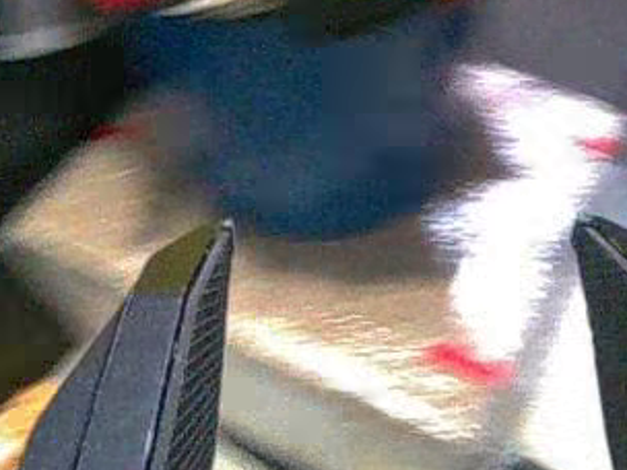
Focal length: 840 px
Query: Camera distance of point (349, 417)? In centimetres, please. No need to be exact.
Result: About 55 centimetres.
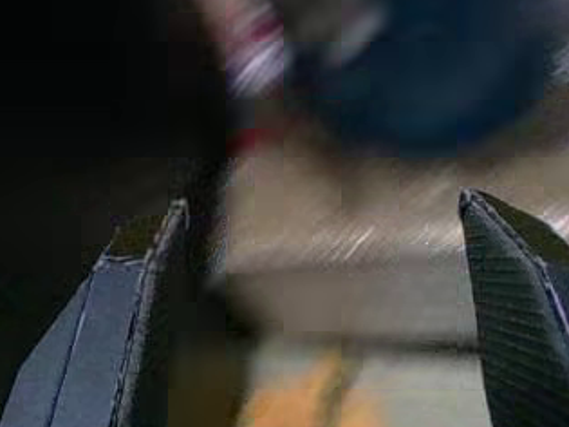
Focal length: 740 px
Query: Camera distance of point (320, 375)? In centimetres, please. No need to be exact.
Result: About 72 centimetres.
